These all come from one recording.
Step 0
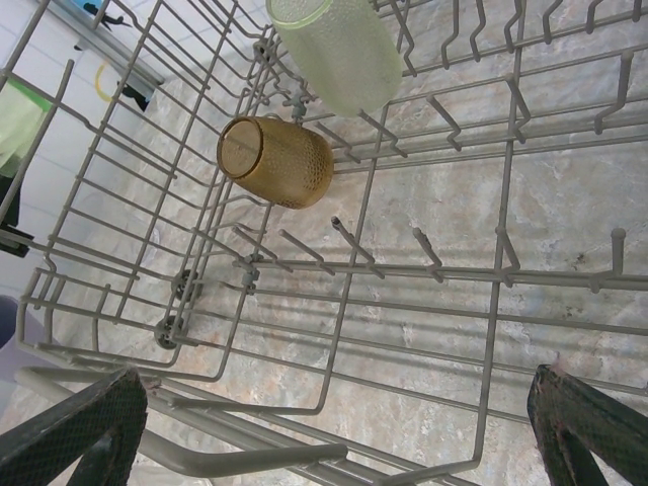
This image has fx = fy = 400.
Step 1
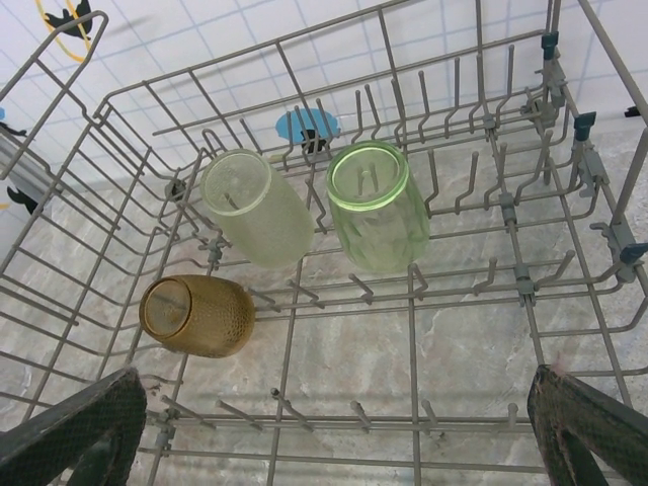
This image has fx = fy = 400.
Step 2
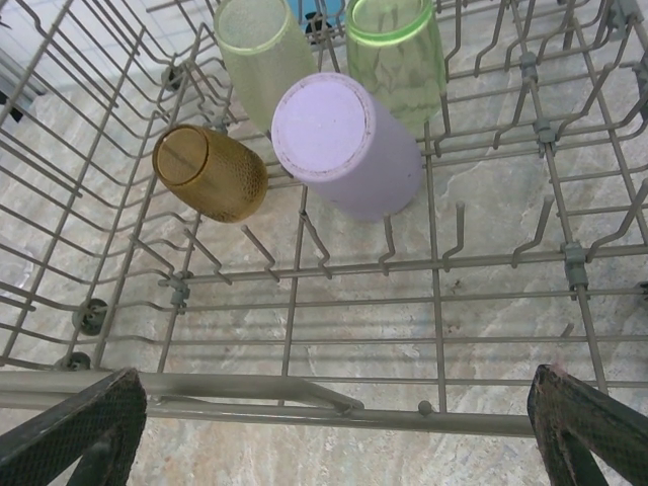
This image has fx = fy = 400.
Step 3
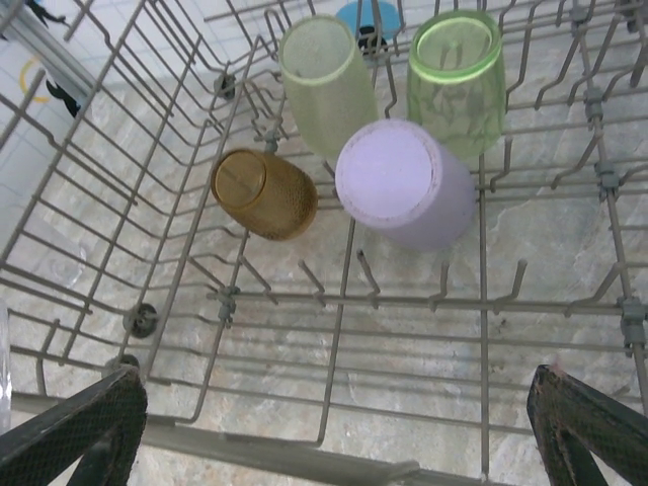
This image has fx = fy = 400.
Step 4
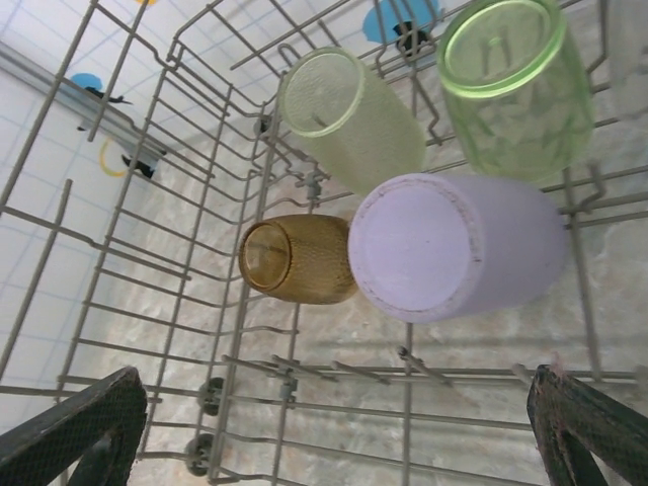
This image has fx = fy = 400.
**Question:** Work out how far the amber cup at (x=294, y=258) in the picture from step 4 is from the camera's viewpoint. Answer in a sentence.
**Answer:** Seen from the camera, the amber cup at (x=294, y=258) in the picture from step 4 lies at a depth of 25.9 centimetres.

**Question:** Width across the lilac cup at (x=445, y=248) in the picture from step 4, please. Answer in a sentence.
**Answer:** The width of the lilac cup at (x=445, y=248) in the picture from step 4 is 5.6 centimetres.

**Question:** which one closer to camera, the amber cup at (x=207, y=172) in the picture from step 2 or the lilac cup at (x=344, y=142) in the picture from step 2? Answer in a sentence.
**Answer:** Of the amber cup at (x=207, y=172) in the picture from step 2 and the lilac cup at (x=344, y=142) in the picture from step 2, the lower depth value goes to the lilac cup.

